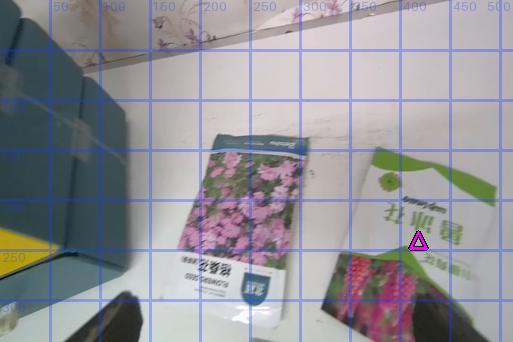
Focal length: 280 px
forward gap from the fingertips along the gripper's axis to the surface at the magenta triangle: 0.12m
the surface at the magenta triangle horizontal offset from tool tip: 0.12m right
